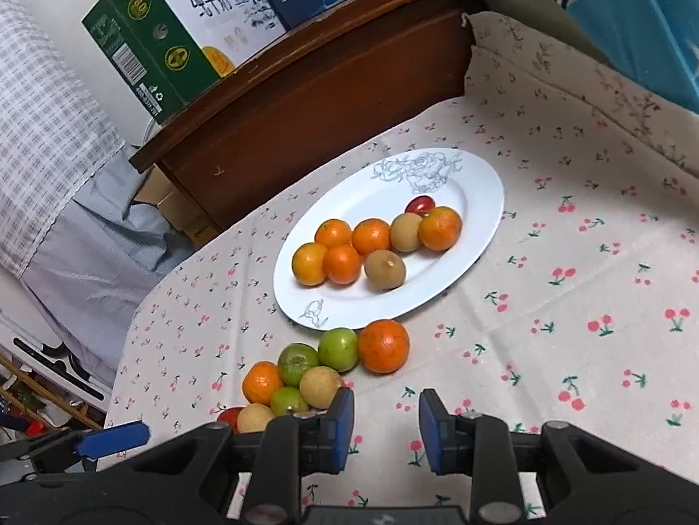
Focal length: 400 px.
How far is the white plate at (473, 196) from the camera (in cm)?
31.5
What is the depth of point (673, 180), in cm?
19.2
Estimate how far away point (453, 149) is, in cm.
33.7
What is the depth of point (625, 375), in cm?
16.5
